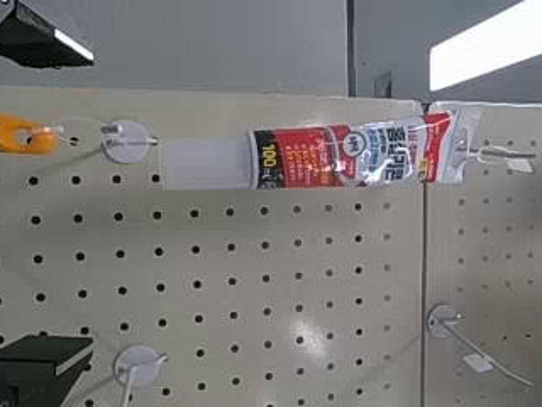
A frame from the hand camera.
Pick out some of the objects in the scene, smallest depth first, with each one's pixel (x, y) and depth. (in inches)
- red glue tube: [434, 148], 9.1 in
- metal pegboard hook: [127, 141], 10.7 in
- white price tag: [517, 165], 10.9 in
- metal pegboard hook: [138, 365], 11.4 in
- white price tag: [480, 363], 11.4 in
- metal pegboard hook: [441, 321], 14.1 in

